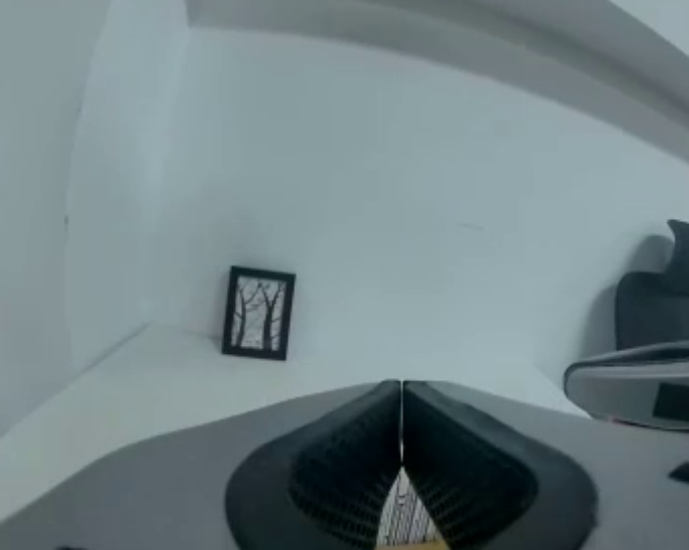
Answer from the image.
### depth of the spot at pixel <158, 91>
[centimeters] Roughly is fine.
~43 centimeters

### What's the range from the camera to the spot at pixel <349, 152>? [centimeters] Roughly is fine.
~49 centimeters

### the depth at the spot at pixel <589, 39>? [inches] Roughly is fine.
~15 inches

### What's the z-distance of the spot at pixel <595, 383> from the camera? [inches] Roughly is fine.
~5 inches

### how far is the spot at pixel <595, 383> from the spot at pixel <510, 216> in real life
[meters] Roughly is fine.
~0.46 meters

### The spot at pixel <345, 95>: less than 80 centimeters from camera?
Yes

